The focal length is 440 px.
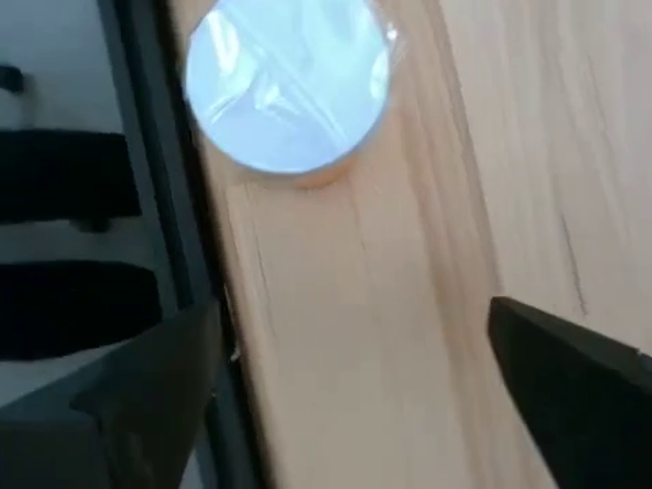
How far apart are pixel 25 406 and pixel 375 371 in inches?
4.71

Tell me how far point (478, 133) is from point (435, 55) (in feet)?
0.106

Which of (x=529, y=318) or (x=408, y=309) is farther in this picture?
(x=408, y=309)

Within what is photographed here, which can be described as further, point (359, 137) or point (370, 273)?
point (370, 273)

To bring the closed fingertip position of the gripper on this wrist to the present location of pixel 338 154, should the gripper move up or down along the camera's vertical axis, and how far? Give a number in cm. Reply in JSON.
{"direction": "up", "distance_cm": 3.8}

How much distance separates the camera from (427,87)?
0.157 metres

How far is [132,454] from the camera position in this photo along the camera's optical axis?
65 mm

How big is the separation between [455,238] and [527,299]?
33 mm

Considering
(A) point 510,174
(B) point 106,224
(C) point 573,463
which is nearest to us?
(C) point 573,463

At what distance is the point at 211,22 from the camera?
92mm

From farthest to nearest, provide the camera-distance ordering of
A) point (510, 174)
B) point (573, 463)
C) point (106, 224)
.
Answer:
point (106, 224)
point (510, 174)
point (573, 463)

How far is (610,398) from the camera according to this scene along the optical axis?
0.222 feet

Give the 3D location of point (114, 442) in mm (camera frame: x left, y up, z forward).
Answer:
(29, -27, 59)

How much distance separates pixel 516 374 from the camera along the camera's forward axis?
0.301 ft

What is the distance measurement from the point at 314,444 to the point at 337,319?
4.7 cm

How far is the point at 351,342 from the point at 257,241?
0.050 metres

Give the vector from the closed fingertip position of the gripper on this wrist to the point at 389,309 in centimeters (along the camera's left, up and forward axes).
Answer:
(-1.5, -0.4, 4.9)

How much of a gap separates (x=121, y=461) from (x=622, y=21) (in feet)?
0.647

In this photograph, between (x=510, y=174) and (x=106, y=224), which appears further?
(x=106, y=224)

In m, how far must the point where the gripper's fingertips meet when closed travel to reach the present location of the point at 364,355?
0.054

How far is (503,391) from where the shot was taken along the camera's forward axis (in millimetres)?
157

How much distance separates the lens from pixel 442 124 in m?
0.157

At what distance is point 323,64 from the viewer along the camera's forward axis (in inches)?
3.59

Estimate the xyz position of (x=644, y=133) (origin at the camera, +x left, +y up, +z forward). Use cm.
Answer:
(-11.2, 3.9, 15.6)

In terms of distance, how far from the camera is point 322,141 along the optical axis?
91 mm

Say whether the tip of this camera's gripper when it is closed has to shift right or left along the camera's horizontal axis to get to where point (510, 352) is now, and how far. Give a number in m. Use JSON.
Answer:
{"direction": "right", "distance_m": 0.031}

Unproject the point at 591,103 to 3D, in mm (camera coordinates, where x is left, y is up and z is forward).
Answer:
(-94, 50, 156)
